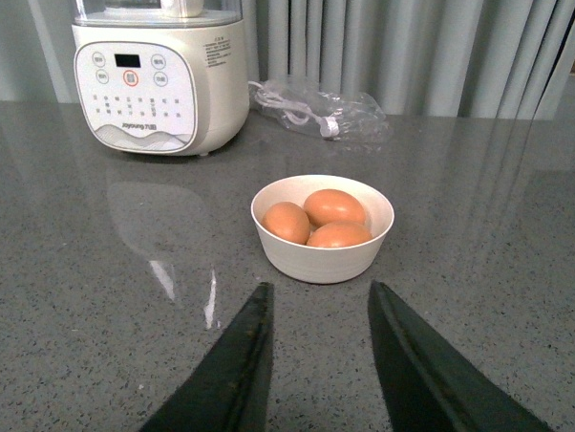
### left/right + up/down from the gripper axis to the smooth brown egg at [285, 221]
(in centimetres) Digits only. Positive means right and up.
(-0.7, -9.6)

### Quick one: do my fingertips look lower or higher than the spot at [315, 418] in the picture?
higher

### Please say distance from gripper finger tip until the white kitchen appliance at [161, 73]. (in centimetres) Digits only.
39.9

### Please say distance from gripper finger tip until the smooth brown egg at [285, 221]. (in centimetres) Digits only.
21.2

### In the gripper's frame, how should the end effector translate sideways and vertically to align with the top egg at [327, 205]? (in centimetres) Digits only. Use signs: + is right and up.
(3.1, -9.9)

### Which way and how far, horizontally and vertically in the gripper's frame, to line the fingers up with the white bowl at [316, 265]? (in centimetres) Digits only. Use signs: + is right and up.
(1.7, -11.0)

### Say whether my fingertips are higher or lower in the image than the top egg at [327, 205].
lower

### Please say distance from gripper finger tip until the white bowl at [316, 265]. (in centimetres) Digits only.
18.6

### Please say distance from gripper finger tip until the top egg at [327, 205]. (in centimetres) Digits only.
24.4

